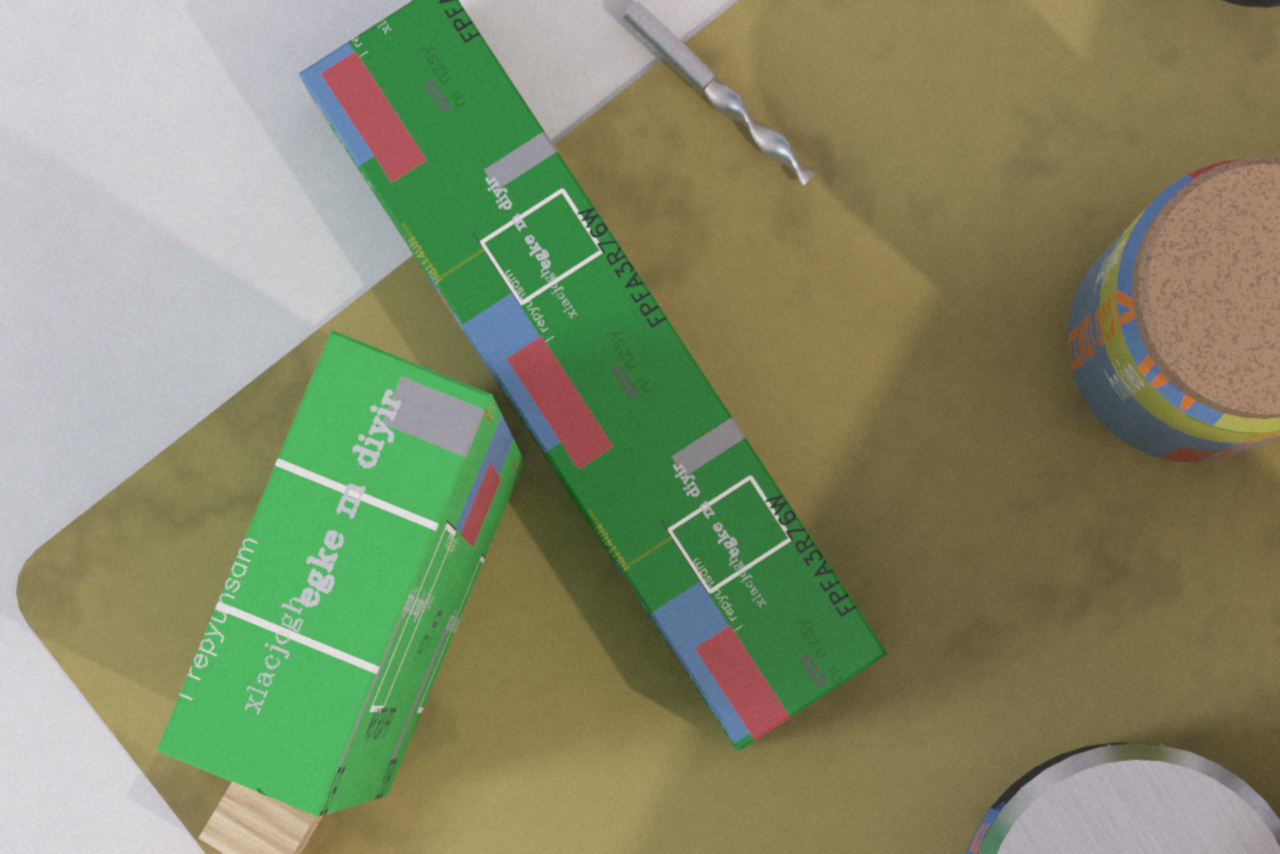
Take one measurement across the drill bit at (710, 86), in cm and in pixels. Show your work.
Actual span ≈ 6.4 cm
Endpoints: (628, 9), (809, 178)
Apparent span = sqrt((809 - 628)^2 + (178 - 9)^2) = 248 px
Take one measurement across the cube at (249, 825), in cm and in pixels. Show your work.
Actual span ≈ 2.4 cm
Endpoints: (214, 812), (303, 846)
Apparent span = sqrt((303 - 214)^2 + (846 - 812)^2) = 95 px
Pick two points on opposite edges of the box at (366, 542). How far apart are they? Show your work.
Actual span ≈ 9.3 cm
Endpoints: (263, 794), (437, 372)
Apparent span = sqrt((437 - 263)^2 + (794 - 372)^2) = 456 px
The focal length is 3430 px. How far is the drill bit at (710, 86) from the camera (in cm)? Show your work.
Depth = focal length * actual span / apparent span = 3430 * 6.4 / 248 = 88.5 cm
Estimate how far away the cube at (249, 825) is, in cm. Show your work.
Depth = focal length * actual span / apparent span = 3430 * 2.4 / 95 = 86.7 cm
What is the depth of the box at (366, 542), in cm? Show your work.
Depth = focal length * actual span / apparent span = 3430 * 9.3 / 456 = 70.0 cm
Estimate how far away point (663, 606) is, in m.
0.847
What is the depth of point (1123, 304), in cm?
79.0
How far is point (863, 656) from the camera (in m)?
0.846
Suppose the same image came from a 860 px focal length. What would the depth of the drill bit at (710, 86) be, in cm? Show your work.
Depth = focal length * actual span / apparent span = 860 * 6.4 / 248 = 22.2 cm
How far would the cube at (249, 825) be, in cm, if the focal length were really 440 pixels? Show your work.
Depth = focal length * actual span / apparent span = 440 * 2.4 / 95 = 11.1 cm
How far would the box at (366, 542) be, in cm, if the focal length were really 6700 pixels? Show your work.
Depth = focal length * actual span / apparent span = 6700 * 9.3 / 456 = 136.6 cm
